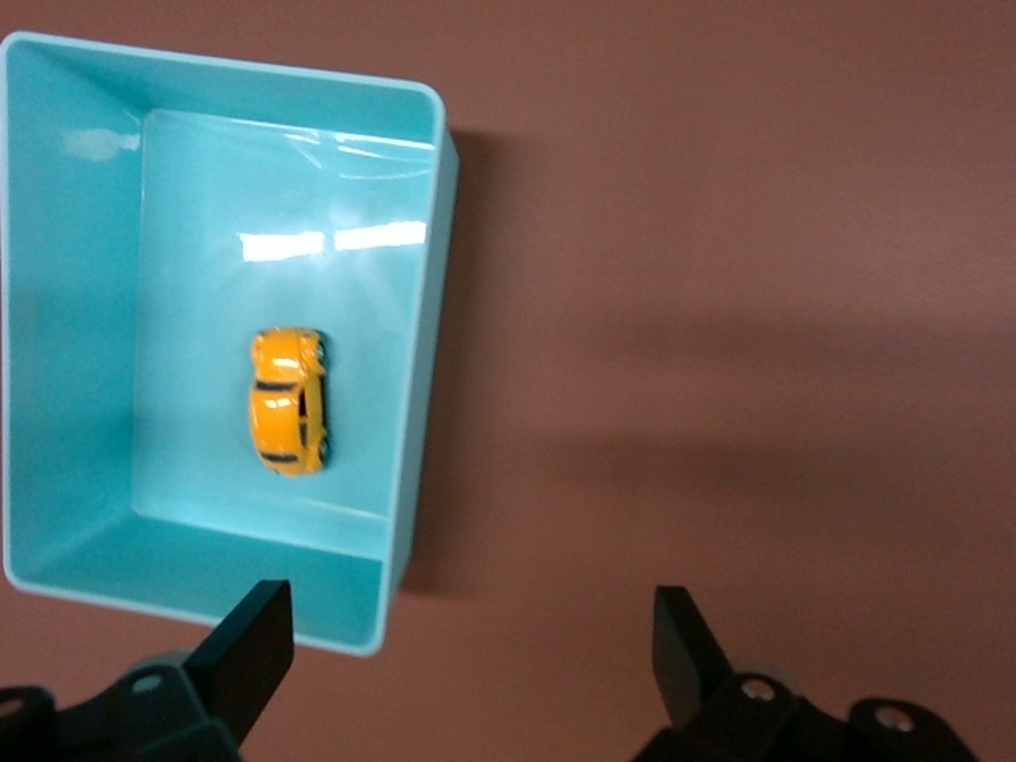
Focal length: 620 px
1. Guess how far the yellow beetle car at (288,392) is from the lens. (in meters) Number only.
0.414
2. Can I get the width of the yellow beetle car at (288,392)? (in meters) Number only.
0.047
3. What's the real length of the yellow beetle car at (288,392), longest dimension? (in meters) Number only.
0.103
